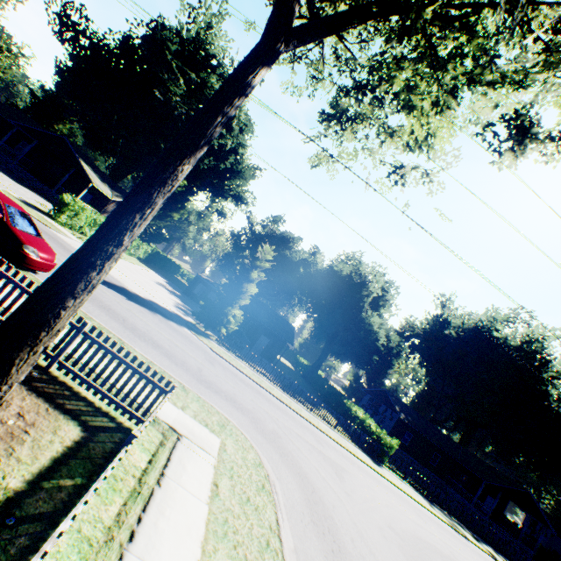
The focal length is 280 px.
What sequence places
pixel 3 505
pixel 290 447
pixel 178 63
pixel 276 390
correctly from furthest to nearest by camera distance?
pixel 178 63 → pixel 276 390 → pixel 290 447 → pixel 3 505

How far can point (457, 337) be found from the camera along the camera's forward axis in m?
58.9

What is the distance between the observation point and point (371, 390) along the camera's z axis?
47.4 m

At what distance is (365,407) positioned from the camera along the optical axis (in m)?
45.9

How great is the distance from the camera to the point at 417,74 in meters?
6.96

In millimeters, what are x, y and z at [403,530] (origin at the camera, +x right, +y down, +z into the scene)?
(5553, 11285, 12648)

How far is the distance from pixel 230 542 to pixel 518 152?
10319 millimetres

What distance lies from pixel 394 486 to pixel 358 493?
939 cm

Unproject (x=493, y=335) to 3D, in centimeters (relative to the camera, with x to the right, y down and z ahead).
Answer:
(4225, 1089, 5575)

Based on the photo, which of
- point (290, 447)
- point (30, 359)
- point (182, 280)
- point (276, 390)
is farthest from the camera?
point (182, 280)

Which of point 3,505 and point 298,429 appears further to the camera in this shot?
point 298,429

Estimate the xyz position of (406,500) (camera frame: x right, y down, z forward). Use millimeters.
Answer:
(8212, 14392, 18312)

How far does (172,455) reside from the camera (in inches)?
250

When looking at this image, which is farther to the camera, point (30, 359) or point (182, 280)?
point (182, 280)

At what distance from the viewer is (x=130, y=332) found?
38.6 ft

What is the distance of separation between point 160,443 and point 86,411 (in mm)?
1792

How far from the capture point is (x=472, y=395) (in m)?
53.8

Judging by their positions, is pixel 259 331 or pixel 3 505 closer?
pixel 3 505

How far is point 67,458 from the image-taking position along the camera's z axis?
4.63 m

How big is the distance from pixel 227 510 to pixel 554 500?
372 feet

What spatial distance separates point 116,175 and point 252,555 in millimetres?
51390

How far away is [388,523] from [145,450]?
39.1ft

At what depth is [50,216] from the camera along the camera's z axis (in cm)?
2211
